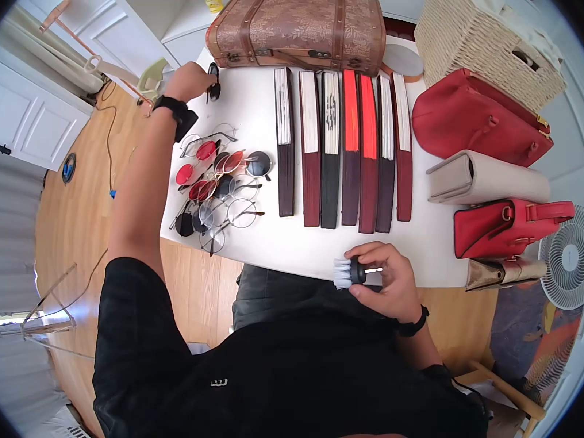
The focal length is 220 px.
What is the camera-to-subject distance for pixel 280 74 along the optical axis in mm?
405

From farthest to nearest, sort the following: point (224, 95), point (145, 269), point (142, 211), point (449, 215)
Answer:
point (224, 95)
point (449, 215)
point (142, 211)
point (145, 269)

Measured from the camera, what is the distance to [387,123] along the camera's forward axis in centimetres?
37.3

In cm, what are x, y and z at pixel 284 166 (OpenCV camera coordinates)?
(-1.3, -9.3, 39.4)

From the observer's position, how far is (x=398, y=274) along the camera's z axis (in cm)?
28.6

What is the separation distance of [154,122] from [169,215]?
207 mm

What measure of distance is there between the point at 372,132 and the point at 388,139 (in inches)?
1.33

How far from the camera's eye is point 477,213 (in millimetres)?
297

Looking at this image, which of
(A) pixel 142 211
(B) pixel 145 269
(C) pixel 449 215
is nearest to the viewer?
(B) pixel 145 269

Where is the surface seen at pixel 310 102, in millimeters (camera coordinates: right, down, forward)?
(37, -226, 394)

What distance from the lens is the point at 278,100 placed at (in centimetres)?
40.2

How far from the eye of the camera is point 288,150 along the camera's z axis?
1.298 ft

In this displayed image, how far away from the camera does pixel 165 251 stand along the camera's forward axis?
1120 millimetres

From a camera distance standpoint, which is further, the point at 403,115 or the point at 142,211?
the point at 403,115

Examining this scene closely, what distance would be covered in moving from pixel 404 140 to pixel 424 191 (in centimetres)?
10.2

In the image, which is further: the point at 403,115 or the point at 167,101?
the point at 403,115

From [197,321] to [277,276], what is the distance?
2.884ft

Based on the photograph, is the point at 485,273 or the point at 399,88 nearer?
the point at 485,273

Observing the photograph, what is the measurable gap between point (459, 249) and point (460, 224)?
48mm

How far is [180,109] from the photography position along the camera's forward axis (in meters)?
0.315

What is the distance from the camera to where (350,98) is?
384mm

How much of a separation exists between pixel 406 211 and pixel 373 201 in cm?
6.5

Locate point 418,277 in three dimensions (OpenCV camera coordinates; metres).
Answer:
(0.233, 0.108, 0.354)
